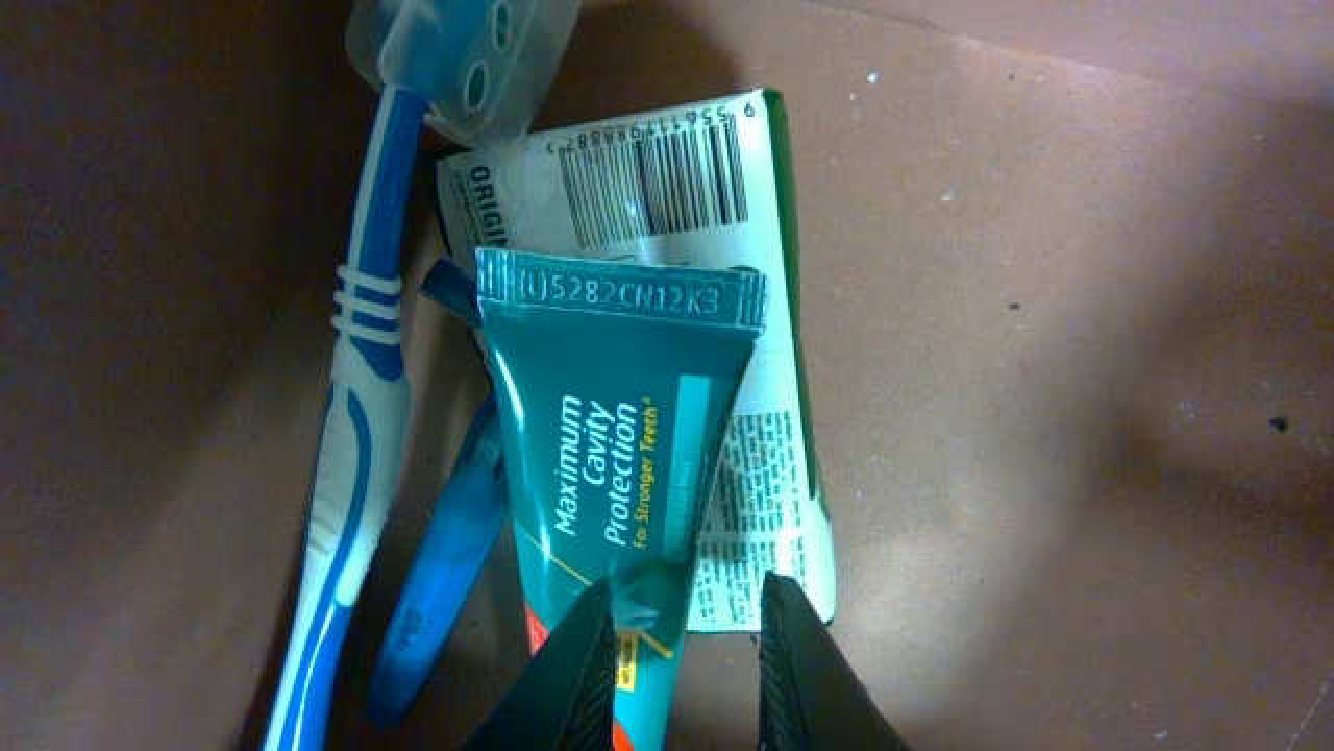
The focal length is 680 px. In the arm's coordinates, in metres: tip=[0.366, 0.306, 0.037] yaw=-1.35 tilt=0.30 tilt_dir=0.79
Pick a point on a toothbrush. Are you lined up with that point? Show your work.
Toothbrush: pixel (367, 403)
Going straight down, the gripper lands at: (662, 614)
Offset right in the picture ≈ -0.040 m
Offset up in the picture ≈ 0.031 m
Picture right, in the arm's axes = (cos(yaw), sin(yaw)) = (cos(-1.35), sin(-1.35)) = (0.219, -0.976)
Picture up, in the arm's axes = (-sin(yaw), cos(yaw)) = (0.976, 0.219)
Move = offset right × picture right + offset up × picture up = -0.040 × (0.219, -0.976) + 0.031 × (0.976, 0.219) = (0.021, 0.046) m
Target = tip + move = (0.366, 0.306) + (0.021, 0.046) = (0.387, 0.352) m
Distance to move = √(0.021² + 0.046²) = 0.051 m
Lined up (within 0.02 m)? 0.051 ≥ 0.02, so no
